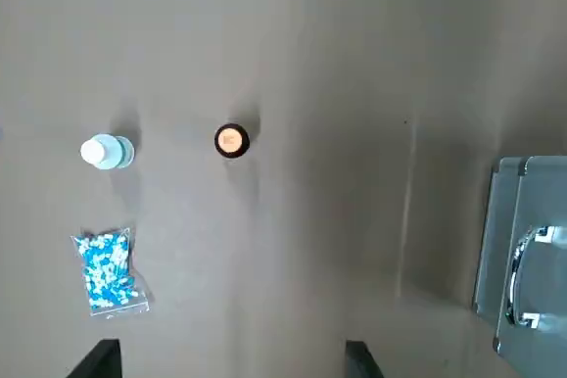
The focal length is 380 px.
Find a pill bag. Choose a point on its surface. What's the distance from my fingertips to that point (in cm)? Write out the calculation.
Where the fingertips would meet: at (235, 347), depth ≈ 15.6 cm
Pill bag: at (115, 292), depth ≈ 58.6 cm
Ahead = object depth − fingertip depth = 58.6 − 15.6 = 43.0 cm
Right of the fingertips ≈ -20.9 cm
Down from the fingertips ≈ 5.5 cm
Straight-line distance = √(ahead² + right² + down²) = √(43.0² + (-20.9)² + 5.5²) = 48.1 cm
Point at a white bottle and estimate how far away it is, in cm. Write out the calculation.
Position in the image: (107, 152)
Opposite edges: (107, 134), (107, 168)
Apparent size = 168 − 134 = 34 px
Real size ≈ 4.4 cm
Depth = focal length × real size / apparent size = 380 × 4.4 / 34 = 49.2 cm
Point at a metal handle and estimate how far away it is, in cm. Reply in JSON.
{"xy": [529, 320], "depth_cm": 40.2}
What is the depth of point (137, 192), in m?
0.568
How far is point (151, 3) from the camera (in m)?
0.522
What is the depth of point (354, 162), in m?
0.562
